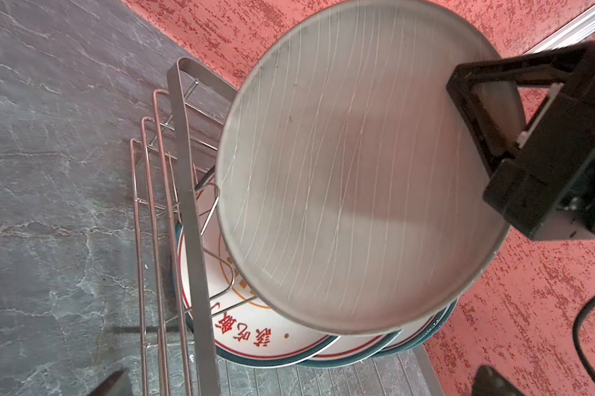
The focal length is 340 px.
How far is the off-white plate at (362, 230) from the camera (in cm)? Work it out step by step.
Actual size ≈ 20.0 cm
Edges: (350, 0), (369, 334)
Apparent size = √((369 − 350)² + (334 − 0)²) = 335 px
Depth = focal length × actual size ÷ apparent size = 340 × 20.0 ÷ 335 = 20.3 cm
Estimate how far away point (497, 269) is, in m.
0.73
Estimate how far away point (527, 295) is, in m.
0.69
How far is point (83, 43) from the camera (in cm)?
35.9
